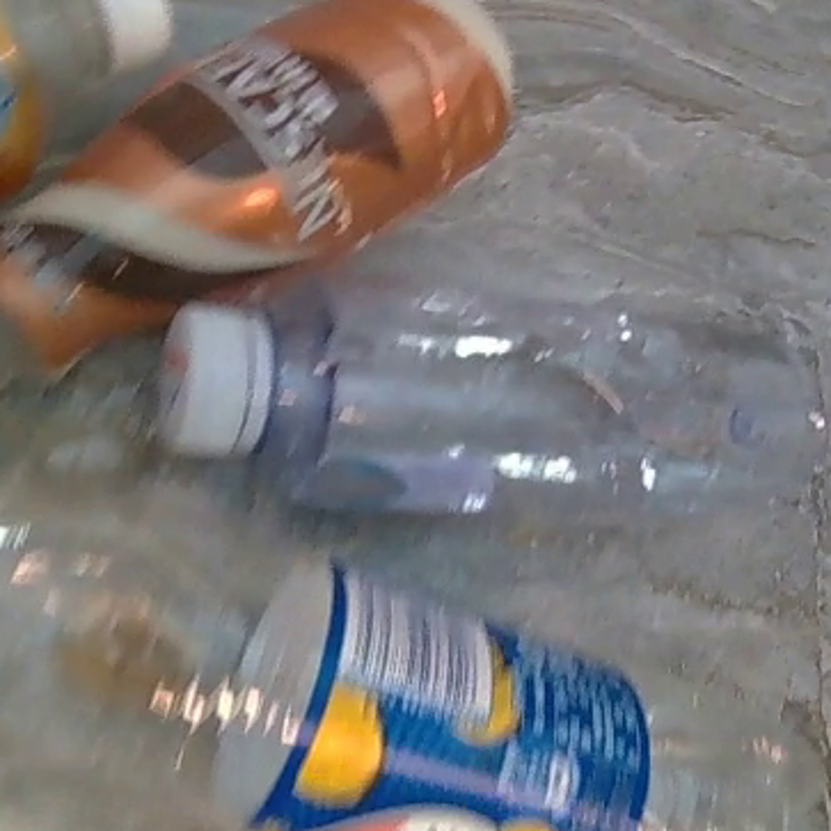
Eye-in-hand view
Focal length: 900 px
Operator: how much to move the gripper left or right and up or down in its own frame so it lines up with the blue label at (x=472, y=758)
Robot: Move the gripper 1.1 cm right and 5.5 cm down.
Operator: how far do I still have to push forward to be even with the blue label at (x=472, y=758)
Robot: 5.9 cm ahead.
